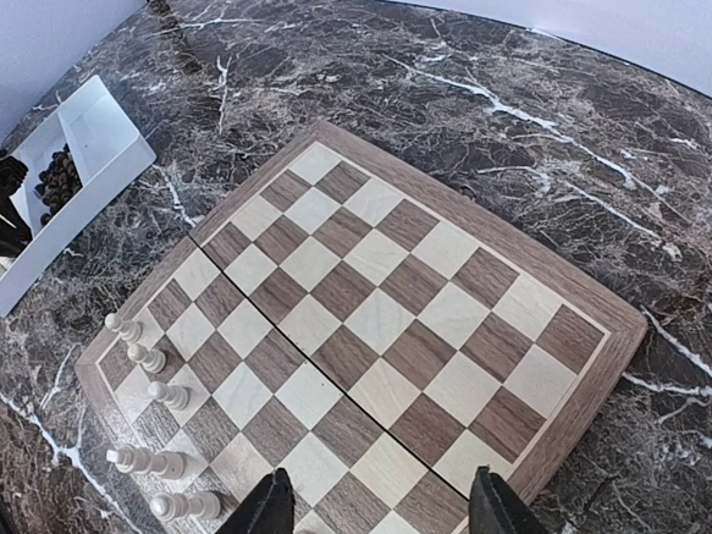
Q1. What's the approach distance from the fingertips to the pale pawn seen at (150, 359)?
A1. 13.2 centimeters

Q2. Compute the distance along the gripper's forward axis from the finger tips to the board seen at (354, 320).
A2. 14.6 centimeters

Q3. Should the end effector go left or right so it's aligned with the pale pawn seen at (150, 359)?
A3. Left

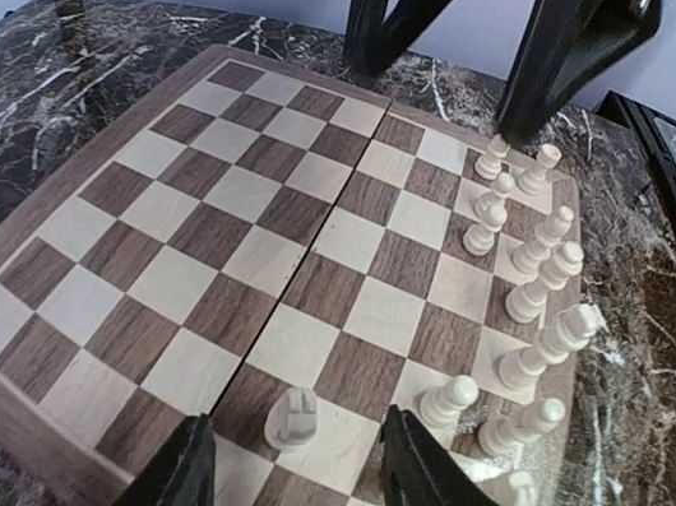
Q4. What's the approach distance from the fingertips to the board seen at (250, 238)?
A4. 11.5 centimeters

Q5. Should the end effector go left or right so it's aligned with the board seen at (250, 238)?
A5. Left

